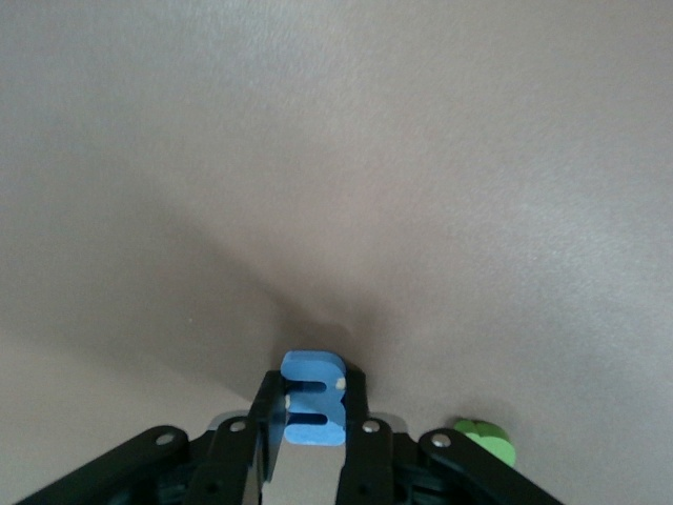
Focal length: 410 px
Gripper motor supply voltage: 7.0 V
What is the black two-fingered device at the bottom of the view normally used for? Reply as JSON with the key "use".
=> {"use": "grasping and moving objects"}
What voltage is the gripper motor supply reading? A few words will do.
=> It reads 7.0 V.
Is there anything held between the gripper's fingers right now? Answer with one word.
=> Yes
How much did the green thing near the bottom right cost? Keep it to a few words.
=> Can't tell from the photo.
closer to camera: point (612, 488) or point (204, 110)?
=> point (204, 110)
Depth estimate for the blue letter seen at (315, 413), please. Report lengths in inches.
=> 6
